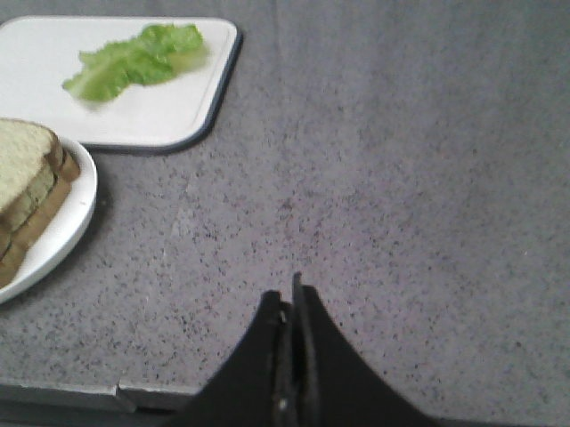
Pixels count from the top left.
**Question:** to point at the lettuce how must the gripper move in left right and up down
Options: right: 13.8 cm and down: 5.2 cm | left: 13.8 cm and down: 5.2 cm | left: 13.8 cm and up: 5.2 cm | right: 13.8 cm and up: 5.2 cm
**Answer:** left: 13.8 cm and up: 5.2 cm

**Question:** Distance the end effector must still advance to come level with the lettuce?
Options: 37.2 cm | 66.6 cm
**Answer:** 37.2 cm

